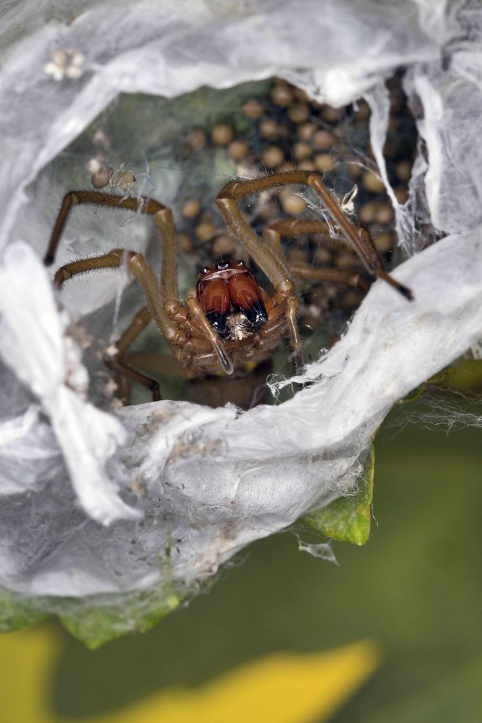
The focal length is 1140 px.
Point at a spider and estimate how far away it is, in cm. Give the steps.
Position in the image: (220, 286)
Endpoints: (59, 286), (379, 263)
Span in the image = √((379 - 59)² + (286 - 263)²) = 321 px
Real span ≈ 2.5 cm
Distance from the camera = focal length × real span / span in the image = 1140 × 2.5 / 321 = 8.9 cm
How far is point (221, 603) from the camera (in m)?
0.09
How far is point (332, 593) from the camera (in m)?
0.09
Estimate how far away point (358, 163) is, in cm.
9.0
